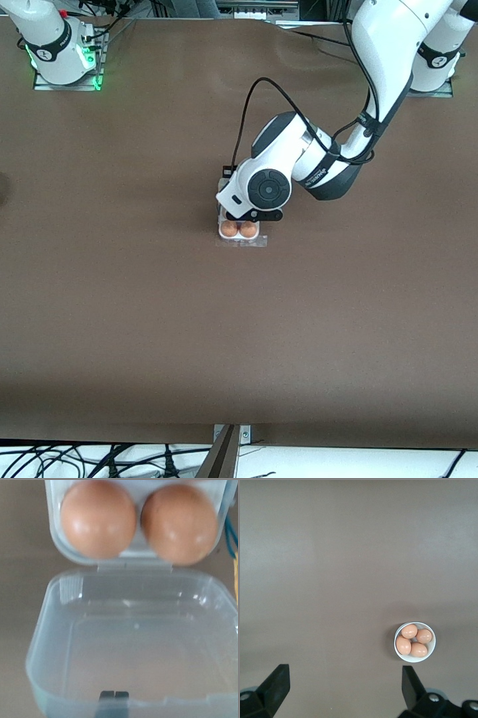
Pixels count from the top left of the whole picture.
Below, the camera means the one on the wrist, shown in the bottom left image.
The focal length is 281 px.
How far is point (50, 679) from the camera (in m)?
0.188
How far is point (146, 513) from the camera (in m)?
0.146
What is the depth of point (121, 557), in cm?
18.2
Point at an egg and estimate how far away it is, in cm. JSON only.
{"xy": [99, 518], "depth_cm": 13.2}
